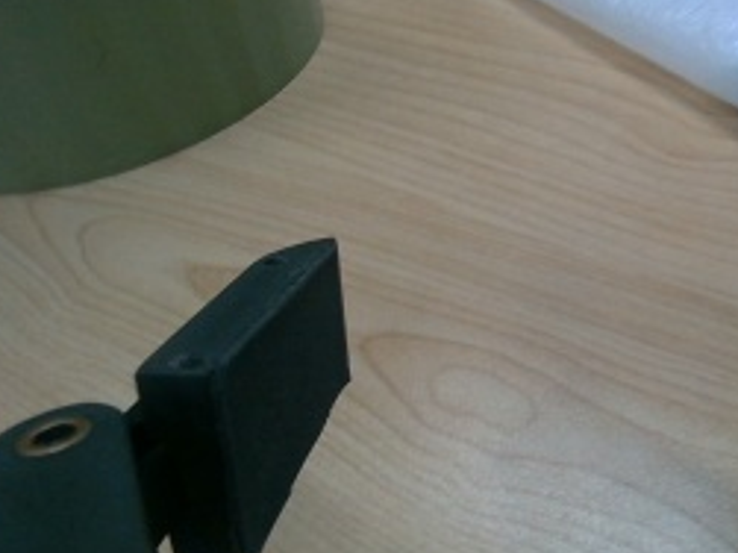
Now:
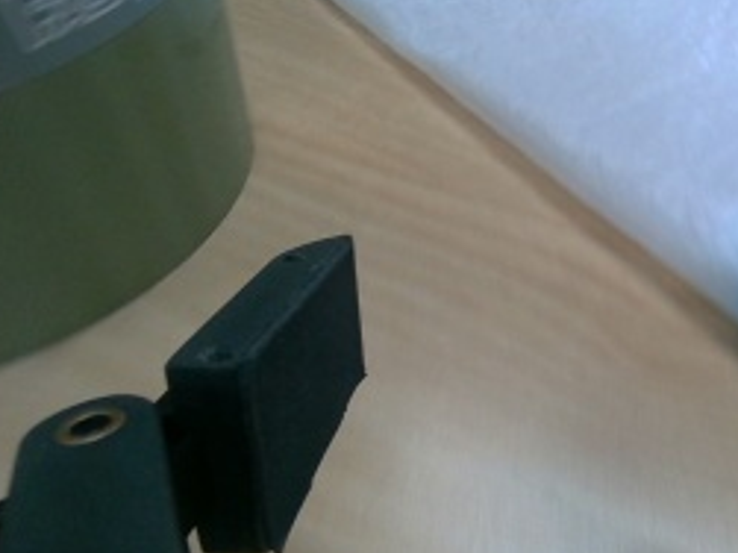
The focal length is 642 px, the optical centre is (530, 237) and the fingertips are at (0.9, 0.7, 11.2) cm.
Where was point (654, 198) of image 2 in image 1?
[675, 20]
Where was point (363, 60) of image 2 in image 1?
out of view
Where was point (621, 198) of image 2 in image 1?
[646, 25]
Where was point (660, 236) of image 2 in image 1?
[680, 50]
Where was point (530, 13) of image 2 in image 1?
out of view
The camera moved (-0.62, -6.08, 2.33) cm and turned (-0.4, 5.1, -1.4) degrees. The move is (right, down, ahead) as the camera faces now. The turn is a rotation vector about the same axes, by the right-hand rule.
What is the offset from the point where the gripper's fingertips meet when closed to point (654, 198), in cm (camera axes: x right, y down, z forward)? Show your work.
In image 1: (675, 20)
Lens distortion: small
Corrected for the turn = (675, 20) rotated by (0.4, -5.1, 1.4) degrees = (621, 21)
Disparity in y = 21 - 198 = -177 px
Pixels from centre = 21 - 237 = -216 px
Depth = (focal length · move down - pixels from centre · move ahead) / disparity = (642 · (-6.08) - (-216) · 2.33) / (-177) = (-3903.36 - (-503.28)) / (-177) = -3400.08 / (-177) = 19.2 cm
Right of the camera = (x - centre x) · depth / focal length = (654 - 530) · 19.2 / 642 = 3.7 cm
Down from the camera = (y - centre y) · depth / focal length = (198 - 237) · 19.2 / 642 = -1.2 cm
Offset = (right, down, depth) - fingertips = (3.7, -1.2, 19.2) - (0.9, 0.7, 11.2) = (2.8, -1.9, 8.0) cm
Between the fingers? no
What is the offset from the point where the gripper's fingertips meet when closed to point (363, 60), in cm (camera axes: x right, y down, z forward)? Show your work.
In image 1: out of view, so can't triangulate
Depth by eye ≈ 27.2 cm
Right of the camera = (x - centre x) · depth / focal length = (363 - 530) · 27.2 / 642 = -7.1 cm
Down from the camera = (y - centre y) · depth / focal length = (60 - 237) · 27.2 / 642 = -7.5 cm
Offset = (right, down, depth) - fingertips = (-7.1, -7.5, 27.2) - (0.9, 0.7, 11.2) = (-8.0, -8.2, 16.0) cm
Between the fingers? no
